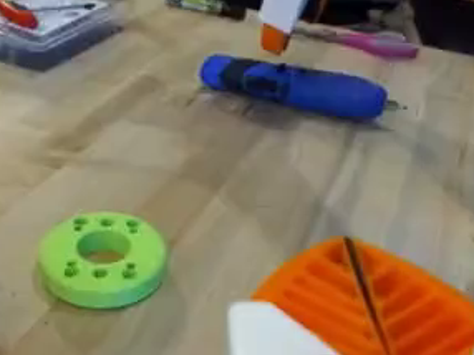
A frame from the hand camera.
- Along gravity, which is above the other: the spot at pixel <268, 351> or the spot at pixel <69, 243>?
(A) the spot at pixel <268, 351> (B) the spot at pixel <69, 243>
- A
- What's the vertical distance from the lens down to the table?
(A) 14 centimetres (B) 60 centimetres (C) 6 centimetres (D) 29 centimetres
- D
